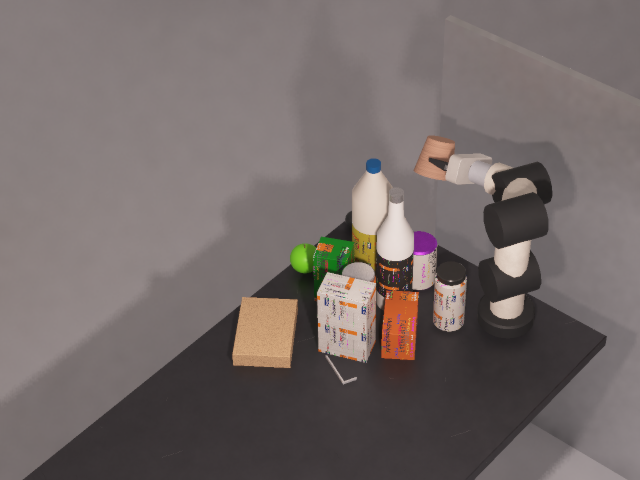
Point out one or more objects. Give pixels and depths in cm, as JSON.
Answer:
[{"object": "box", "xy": [265, 332], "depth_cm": 308.8}]

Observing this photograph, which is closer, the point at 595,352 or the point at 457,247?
the point at 595,352

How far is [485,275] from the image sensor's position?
3.056 metres

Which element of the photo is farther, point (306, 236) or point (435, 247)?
point (306, 236)

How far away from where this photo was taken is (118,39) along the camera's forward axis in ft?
17.263

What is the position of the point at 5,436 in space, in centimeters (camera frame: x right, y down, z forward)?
(-82.0, 51.3, 394.9)

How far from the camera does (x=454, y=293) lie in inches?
119.92

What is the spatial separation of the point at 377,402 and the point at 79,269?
1655mm

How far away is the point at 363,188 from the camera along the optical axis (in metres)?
3.065

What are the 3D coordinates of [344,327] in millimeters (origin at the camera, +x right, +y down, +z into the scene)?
(49, 174, 3017)

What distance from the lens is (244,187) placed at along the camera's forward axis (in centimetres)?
466.8

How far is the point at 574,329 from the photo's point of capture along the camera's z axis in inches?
123.05

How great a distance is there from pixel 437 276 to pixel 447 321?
0.366ft

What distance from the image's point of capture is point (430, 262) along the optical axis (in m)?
3.167

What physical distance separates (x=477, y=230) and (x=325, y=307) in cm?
79.1

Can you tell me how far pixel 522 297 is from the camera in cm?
307.9

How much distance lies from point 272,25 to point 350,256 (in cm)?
233.5
